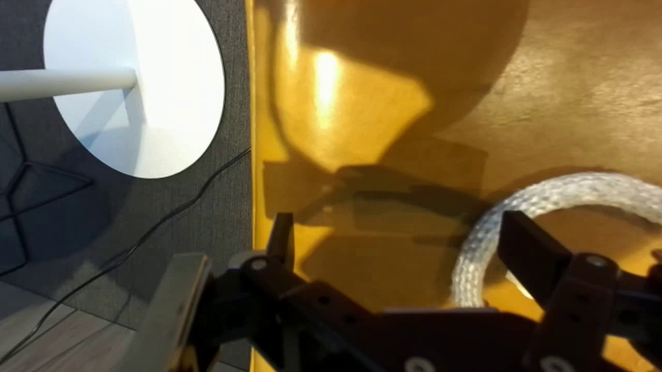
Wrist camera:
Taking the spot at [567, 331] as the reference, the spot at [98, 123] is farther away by 105.6 cm.
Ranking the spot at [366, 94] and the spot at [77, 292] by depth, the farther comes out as the spot at [77, 292].
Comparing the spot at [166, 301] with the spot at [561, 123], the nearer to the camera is the spot at [166, 301].
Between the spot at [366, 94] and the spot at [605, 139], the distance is 10.5 cm.
